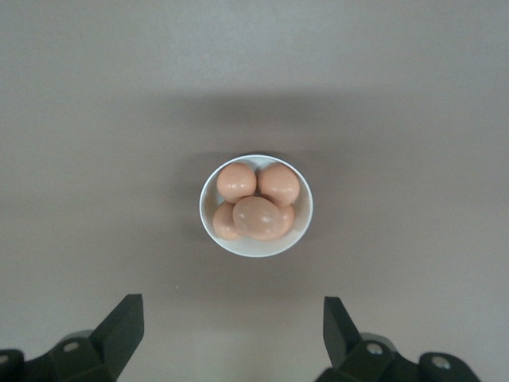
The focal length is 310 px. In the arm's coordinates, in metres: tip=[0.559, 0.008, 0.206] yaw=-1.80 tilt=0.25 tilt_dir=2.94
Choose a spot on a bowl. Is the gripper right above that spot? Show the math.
Bowl: pixel (248, 247)
Going straight down, the gripper lands at: (242, 198)
Offset right in the picture ≈ 0.005 m
Offset up in the picture ≈ -0.069 m
Picture right, in the arm's axes = (cos(yaw), sin(yaw)) = (cos(-1.80), sin(-1.80)) = (-0.227, -0.974)
Picture up, in the arm's axes = (-sin(yaw), cos(yaw)) = (0.974, -0.227)
Move = offset right × picture right + offset up × picture up = 0.005 × (-0.227, -0.974) + (-0.069) × (0.974, -0.227) = (-0.068, 0.011) m
New position = tip + move = (0.559, 0.008) + (-0.068, 0.011) = (0.491, 0.019) m
Distance to move = √((-0.068)² + 0.011²) = 0.069 m
Lined up (within 0.02 m)? 0.069 ≥ 0.02, so no
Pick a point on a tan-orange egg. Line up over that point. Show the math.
Tan-orange egg: pixel (258, 220)
Going straight down, the gripper lands at: (242, 198)
Offset right in the picture ≈ 0.016 m
Offset up in the picture ≈ -0.020 m
Picture right, in the arm's axes = (cos(yaw), sin(yaw)) = (cos(-1.80), sin(-1.80)) = (-0.227, -0.974)
Picture up, in the arm's axes = (-sin(yaw), cos(yaw)) = (0.974, -0.227)
Move = offset right × picture right + offset up × picture up = 0.016 × (-0.227, -0.974) + (-0.020) × (0.974, -0.227) = (-0.023, -0.011) m
New position = tip + move = (0.559, 0.008) + (-0.023, -0.011) = (0.536, -0.003) m
Distance to move = √((-0.023)² + (-0.011)²) = 0.025 m
Already lined up (within 0.02 m)? 0.025 ≥ 0.02, so no
